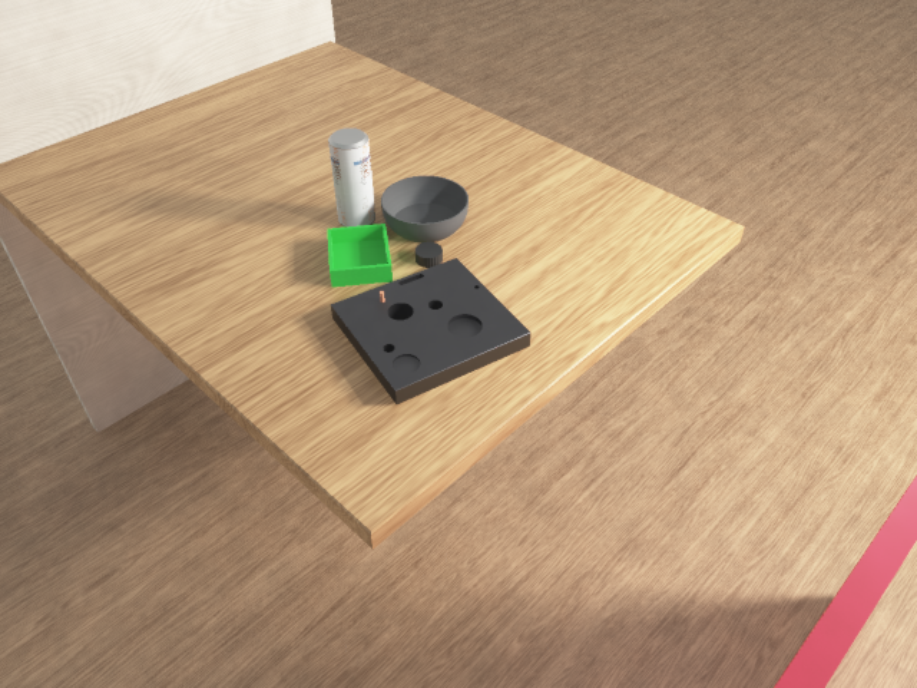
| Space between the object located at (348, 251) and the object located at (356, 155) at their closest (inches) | 1.0in |
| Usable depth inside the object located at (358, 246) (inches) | 0.9in |
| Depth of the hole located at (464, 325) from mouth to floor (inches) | 0.3in |
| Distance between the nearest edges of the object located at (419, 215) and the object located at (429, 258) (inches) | 0.3in |
